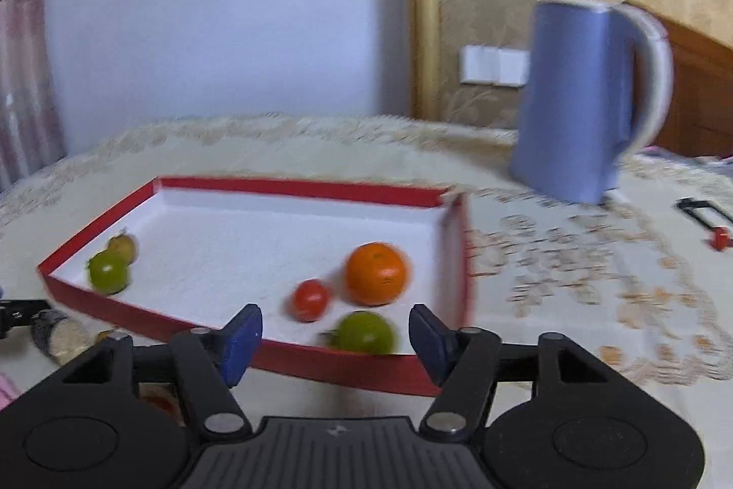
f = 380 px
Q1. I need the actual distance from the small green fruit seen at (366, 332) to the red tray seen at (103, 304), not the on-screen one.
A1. 0.177m

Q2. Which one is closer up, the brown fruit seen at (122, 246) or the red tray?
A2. The red tray

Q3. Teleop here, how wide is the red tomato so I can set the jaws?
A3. 0.024m

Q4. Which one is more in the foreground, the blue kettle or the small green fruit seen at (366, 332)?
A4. The small green fruit

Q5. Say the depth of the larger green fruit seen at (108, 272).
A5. 0.251m

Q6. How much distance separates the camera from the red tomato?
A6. 0.235m

